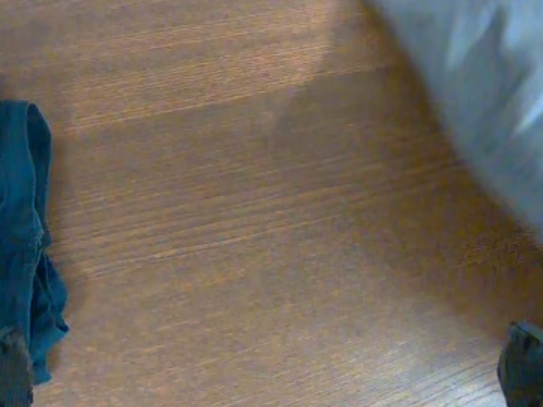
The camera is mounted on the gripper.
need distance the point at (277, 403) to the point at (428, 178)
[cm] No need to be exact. 20
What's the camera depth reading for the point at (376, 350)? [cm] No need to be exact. 36
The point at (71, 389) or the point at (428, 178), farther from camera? point at (428, 178)
